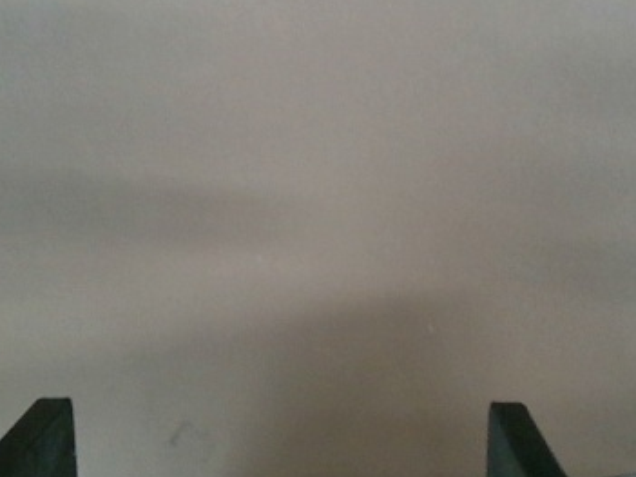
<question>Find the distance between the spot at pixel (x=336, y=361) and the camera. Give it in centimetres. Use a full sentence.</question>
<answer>From the lens, the spot at pixel (x=336, y=361) is about 38.7 cm away.</answer>
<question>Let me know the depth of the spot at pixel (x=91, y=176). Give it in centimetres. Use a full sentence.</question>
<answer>Looking through the camera, the spot at pixel (x=91, y=176) is about 35.6 cm away.</answer>
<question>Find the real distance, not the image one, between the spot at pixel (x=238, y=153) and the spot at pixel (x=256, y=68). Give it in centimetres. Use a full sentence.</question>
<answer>Taking depth into account, the spot at pixel (x=238, y=153) and the spot at pixel (x=256, y=68) are 4.3 cm apart.</answer>
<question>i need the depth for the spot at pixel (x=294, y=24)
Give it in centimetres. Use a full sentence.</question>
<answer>The z-distance from the camera to the spot at pixel (x=294, y=24) is 31.9 cm.</answer>
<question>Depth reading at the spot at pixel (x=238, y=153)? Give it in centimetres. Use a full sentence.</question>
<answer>From where the picture was taken, the spot at pixel (x=238, y=153) is about 34.6 cm away.</answer>
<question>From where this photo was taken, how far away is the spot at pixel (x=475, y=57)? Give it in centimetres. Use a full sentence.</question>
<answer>The z-distance from the camera to the spot at pixel (x=475, y=57) is 31.9 cm.</answer>
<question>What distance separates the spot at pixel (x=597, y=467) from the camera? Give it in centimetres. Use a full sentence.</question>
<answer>The scene depth at the spot at pixel (x=597, y=467) is 40.1 cm.</answer>
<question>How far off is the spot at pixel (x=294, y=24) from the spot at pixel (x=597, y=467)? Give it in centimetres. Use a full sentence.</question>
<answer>The distance from the spot at pixel (x=597, y=467) to the spot at pixel (x=294, y=24) is 29.3 cm.</answer>
